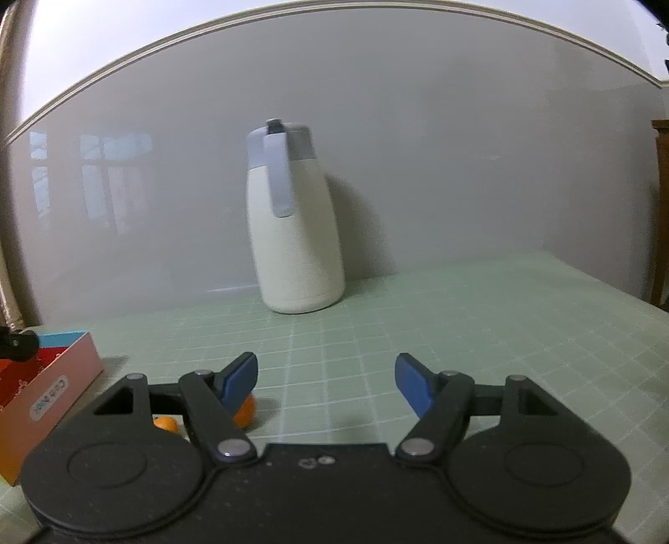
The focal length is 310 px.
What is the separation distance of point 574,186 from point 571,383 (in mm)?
565

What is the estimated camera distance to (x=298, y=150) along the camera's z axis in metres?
0.388

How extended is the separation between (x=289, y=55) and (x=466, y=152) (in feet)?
1.225

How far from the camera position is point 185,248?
54.8 cm

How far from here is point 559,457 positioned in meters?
0.044

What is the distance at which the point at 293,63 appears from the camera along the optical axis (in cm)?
45.4

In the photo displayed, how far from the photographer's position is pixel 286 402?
26.0 centimetres

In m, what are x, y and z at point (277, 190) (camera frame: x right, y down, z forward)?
(-0.058, -0.110, 0.348)

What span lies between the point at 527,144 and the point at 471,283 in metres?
0.342

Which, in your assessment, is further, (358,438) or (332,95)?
(332,95)

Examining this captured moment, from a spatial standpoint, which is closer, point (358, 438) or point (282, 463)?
point (282, 463)

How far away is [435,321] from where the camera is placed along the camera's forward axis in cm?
36.0

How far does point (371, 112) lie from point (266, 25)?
0.896 ft

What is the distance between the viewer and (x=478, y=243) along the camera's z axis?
549 mm

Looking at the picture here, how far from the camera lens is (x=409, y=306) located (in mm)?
413

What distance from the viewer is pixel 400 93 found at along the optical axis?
471 mm

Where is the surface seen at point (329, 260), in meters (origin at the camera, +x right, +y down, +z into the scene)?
(0.002, -0.035, 0.438)

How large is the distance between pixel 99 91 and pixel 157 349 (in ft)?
1.905

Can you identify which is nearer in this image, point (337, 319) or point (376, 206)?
point (337, 319)

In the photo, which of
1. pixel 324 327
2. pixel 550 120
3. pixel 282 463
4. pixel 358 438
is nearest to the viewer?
pixel 282 463

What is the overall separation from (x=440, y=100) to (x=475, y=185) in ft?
0.572

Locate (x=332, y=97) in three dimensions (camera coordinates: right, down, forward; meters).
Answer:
(0.009, -0.328, 0.474)

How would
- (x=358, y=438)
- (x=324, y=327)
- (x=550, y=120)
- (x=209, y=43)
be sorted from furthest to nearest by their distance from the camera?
(x=550, y=120), (x=209, y=43), (x=324, y=327), (x=358, y=438)
